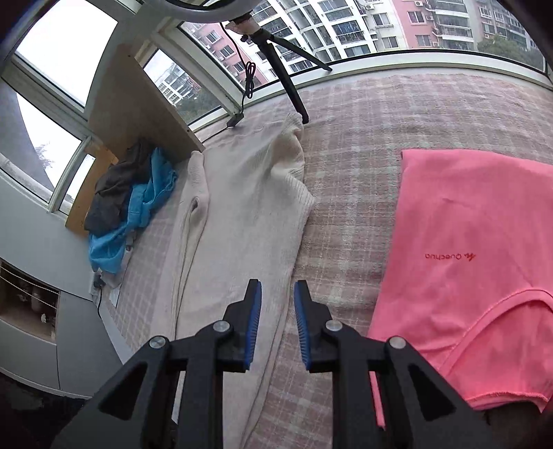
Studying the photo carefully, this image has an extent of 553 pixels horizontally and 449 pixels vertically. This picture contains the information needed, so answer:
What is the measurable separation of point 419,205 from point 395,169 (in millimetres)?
111

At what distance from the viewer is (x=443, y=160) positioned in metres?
0.129

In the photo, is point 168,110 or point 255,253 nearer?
point 255,253

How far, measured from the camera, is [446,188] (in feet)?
0.423

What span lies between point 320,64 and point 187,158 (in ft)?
1.456

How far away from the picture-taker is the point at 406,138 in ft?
0.767

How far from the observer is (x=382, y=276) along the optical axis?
196 mm

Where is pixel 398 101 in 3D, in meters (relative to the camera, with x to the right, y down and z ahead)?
(0.197, -0.210, 0.259)

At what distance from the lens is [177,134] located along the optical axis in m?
0.497

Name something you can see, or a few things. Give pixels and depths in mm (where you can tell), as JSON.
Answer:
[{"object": "tripod", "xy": [283, 68], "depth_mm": 275}, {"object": "folded pink shirt", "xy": [467, 241]}]

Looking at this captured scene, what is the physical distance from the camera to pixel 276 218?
29.0cm

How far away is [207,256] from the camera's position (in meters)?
0.328

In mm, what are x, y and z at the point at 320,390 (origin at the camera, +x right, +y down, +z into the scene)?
(47, 172, 178)

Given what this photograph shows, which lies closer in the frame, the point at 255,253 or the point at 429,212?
the point at 429,212

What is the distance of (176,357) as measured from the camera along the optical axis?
6.2cm

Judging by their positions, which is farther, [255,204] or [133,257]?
[133,257]

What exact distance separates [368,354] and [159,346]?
2.98 inches

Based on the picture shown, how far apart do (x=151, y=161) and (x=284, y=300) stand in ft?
1.826
